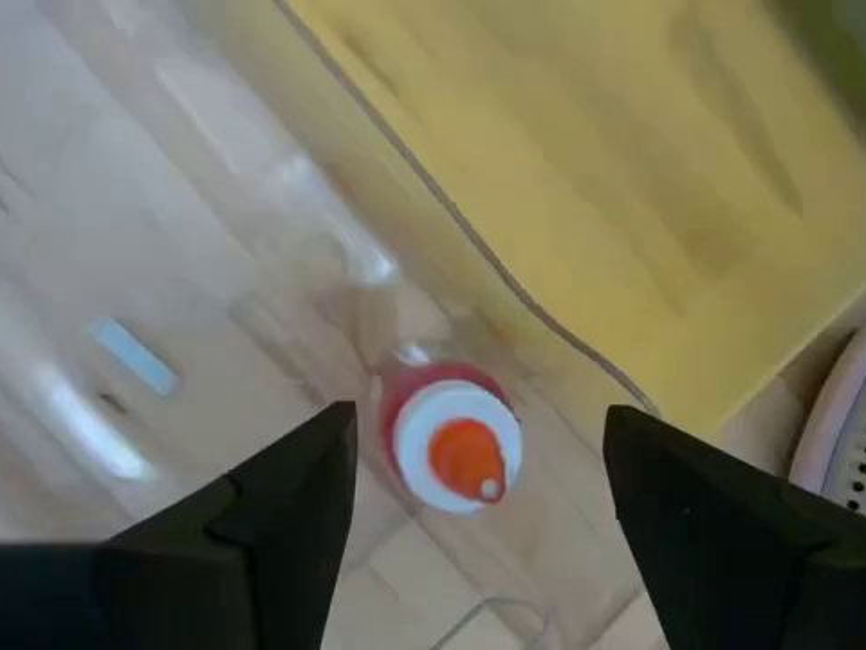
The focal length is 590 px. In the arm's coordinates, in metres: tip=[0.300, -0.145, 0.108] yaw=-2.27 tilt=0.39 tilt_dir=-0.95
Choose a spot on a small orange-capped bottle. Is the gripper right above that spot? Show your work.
Small orange-capped bottle: at (455, 439)
Spot straight below the gripper: (472, 418)
Gap right in the image ≈ -0.004 m
Gap up in the image ≈ -0.005 m
Image right, in the arm's axes = (cos(yaw), sin(yaw)) = (cos(-2.27), sin(-2.27)) = (-0.644, -0.765)
Image up, in the arm's axes = (-sin(yaw), cos(yaw)) = (0.765, -0.644)
Move = gap right * image right + gap up * image up = -0.004 * (-0.644, -0.765) + (-0.005) * (0.765, -0.644) = (-0.001, 0.006) m
New position = tip + move = (0.300, -0.145) + (-0.001, 0.006) = (0.299, -0.139) m
Distance to move = sqrt((-0.001)^2 + 0.006^2) = 0.006 m
Lined up (within 0.02 m)? 0.006 < 0.02, so yes
